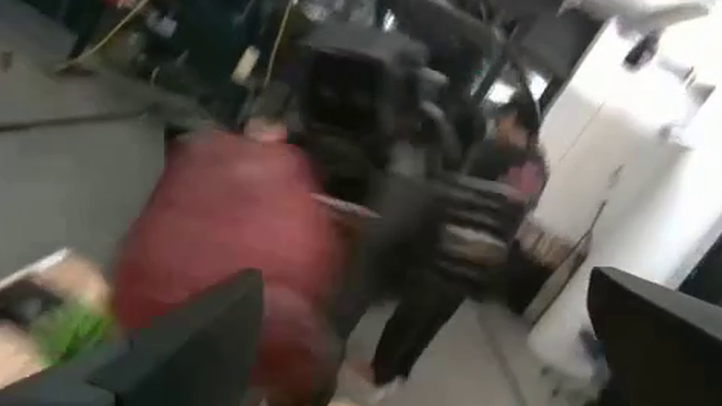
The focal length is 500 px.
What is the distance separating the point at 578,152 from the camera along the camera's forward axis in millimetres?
4488

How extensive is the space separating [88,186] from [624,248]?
4003 millimetres

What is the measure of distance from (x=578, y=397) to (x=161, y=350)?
14.369ft

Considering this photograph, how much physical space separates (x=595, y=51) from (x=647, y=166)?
1133mm

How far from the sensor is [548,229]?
464.8cm

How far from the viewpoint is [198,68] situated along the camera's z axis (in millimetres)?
4191

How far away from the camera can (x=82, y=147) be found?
310.3 centimetres

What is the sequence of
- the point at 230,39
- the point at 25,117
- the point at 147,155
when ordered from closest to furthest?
the point at 25,117 < the point at 147,155 < the point at 230,39

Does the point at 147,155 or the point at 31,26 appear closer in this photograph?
the point at 147,155

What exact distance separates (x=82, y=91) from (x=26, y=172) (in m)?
1.611

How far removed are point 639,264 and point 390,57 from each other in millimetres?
4342

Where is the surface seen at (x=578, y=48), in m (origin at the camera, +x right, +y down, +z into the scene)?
(2.016, -1.435, 4.483)

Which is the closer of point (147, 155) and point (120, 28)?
point (147, 155)

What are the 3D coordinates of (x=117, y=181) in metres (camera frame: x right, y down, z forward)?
(-1.423, -0.125, 2.975)

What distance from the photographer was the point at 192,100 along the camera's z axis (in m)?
4.242

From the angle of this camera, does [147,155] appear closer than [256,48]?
Yes

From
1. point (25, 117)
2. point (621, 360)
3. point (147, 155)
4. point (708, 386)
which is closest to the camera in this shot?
point (708, 386)

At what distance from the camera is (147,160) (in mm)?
3454

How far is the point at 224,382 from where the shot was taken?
8.8cm

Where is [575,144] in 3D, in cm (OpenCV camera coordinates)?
(198.8, -54.0, 449.3)

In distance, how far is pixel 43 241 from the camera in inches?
84.85

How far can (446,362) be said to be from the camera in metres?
3.239

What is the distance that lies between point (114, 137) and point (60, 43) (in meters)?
1.652
